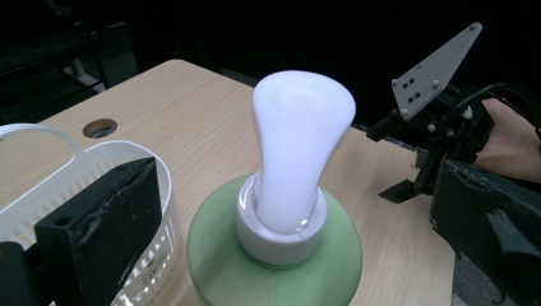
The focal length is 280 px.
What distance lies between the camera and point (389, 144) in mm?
465

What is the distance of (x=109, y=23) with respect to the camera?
2070 mm

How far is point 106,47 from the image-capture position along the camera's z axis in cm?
192.7

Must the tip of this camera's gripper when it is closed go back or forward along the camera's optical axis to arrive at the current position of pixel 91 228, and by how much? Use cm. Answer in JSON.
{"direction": "back", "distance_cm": 5.4}

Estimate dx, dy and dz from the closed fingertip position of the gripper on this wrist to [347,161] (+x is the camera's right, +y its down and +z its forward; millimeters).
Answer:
(110, 5, 316)

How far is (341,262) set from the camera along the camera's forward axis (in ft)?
0.39

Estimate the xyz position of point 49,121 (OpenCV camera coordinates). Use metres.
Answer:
(-0.353, -0.050, 0.437)

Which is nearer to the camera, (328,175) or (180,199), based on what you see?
(180,199)

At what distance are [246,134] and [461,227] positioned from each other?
0.39m

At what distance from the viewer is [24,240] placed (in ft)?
0.76

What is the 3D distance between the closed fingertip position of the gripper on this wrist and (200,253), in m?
0.05

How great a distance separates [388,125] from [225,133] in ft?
0.80

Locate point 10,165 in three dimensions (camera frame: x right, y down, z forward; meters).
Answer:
(-0.349, 0.016, 0.370)

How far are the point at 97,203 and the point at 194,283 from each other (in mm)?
64

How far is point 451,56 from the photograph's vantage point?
0.24 meters

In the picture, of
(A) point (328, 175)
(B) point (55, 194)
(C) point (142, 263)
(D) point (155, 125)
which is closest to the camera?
(C) point (142, 263)

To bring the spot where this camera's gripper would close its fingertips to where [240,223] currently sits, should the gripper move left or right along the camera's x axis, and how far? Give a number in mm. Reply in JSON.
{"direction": "left", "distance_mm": 21}

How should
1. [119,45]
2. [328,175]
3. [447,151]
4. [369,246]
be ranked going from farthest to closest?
1. [119,45]
2. [328,175]
3. [369,246]
4. [447,151]

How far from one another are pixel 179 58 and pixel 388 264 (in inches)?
56.53

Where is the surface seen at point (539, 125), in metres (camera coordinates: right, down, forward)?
(0.259, -0.027, 0.266)

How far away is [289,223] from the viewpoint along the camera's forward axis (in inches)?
3.69

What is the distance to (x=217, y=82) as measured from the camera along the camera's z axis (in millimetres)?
562

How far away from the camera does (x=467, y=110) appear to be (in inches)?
9.98

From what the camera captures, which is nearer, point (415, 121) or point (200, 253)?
point (200, 253)

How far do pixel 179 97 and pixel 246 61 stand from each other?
3.171 ft

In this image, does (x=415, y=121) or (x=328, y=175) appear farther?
(x=328, y=175)

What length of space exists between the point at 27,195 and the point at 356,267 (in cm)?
25.6
